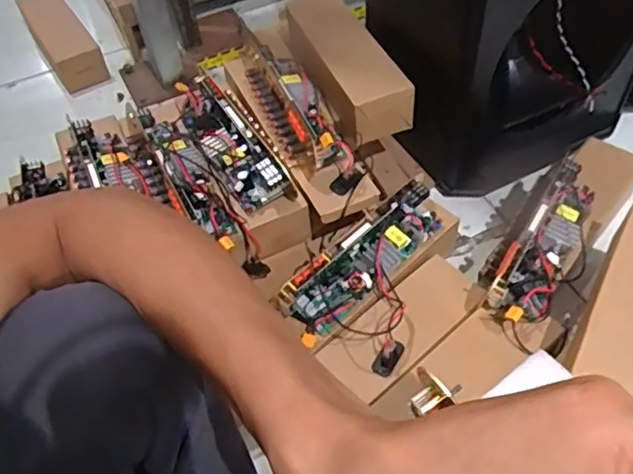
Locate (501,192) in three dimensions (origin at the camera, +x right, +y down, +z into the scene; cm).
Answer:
(30.1, -7.3, 94.0)

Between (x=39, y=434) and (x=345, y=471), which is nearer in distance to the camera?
(x=345, y=471)

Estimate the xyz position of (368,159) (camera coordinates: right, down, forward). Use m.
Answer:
(0.081, -0.122, 0.905)

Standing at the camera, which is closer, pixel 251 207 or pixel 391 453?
pixel 391 453

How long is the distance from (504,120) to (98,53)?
783 mm

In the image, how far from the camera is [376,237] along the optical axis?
2.489 ft

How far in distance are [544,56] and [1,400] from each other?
3.108 feet

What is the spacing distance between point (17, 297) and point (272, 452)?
156mm

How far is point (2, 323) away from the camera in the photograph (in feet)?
0.845

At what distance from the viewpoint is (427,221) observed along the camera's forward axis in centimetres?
79.0

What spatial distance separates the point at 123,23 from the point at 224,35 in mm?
206

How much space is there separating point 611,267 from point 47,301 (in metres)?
0.618

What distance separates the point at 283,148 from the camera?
2.678 feet

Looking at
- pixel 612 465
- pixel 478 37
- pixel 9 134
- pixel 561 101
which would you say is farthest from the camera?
pixel 9 134

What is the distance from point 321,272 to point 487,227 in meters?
0.315

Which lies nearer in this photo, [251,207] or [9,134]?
[251,207]

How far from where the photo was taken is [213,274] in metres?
0.263

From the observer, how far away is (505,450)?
0.489 feet

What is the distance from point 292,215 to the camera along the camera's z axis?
29.65 inches

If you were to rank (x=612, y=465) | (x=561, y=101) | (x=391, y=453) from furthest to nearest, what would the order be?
(x=561, y=101) → (x=391, y=453) → (x=612, y=465)

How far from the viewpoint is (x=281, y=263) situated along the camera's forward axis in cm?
82.1

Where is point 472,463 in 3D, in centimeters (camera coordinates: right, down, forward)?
(4.1, 5.9, 15.1)

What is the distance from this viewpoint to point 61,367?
24.4 centimetres
